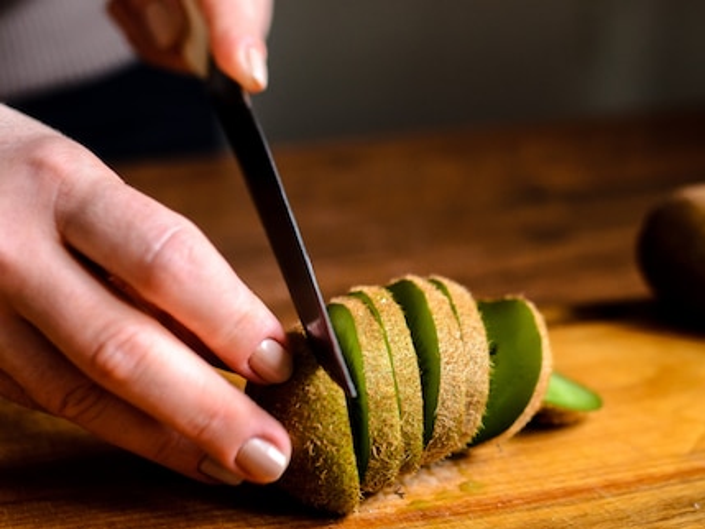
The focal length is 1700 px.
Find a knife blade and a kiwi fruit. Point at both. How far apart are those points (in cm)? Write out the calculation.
Knife blade: pixel (276, 220), depth ~ 40.9 cm
Kiwi fruit: pixel (411, 388), depth ~ 42.0 cm
Difference in the image plane ~ 5.2 cm
Depth difference = 42.0 - 40.9 = 1.1 cm
Total distance = sqrt(difference in the image plane**2 + depth difference**2) = sqrt(5.2**2 + 1.1**2) = 5.3 cm
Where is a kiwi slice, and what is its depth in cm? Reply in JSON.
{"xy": [370, 391], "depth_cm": 41.3}
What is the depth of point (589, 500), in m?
0.437
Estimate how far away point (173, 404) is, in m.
0.399
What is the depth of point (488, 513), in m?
0.430
